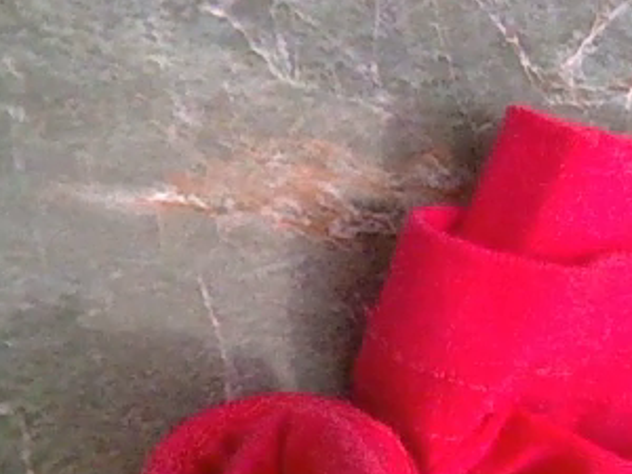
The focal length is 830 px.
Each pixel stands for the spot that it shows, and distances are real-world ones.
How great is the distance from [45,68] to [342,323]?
0.043m

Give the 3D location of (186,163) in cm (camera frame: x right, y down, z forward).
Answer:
(-1.3, -0.8, 8.5)

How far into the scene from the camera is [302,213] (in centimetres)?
9.3

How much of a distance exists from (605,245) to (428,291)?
2.4 cm

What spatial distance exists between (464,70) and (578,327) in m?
0.034

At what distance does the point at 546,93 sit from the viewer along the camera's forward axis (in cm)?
11.0

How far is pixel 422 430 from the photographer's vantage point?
0.291ft

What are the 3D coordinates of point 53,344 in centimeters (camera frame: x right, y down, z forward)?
(-2.5, 1.0, 8.1)

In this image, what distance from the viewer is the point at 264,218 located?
9.1cm

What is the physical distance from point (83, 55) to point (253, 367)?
37 mm

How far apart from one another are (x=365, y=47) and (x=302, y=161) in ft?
0.050

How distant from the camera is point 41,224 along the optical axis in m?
0.079

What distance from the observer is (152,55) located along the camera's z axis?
0.271 feet

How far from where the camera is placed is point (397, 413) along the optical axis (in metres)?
0.090

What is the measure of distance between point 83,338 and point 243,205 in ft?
0.070

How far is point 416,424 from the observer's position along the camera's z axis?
89 mm

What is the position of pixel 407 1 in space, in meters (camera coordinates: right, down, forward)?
(0.011, -0.028, 0.097)

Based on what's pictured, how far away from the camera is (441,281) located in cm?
8.7
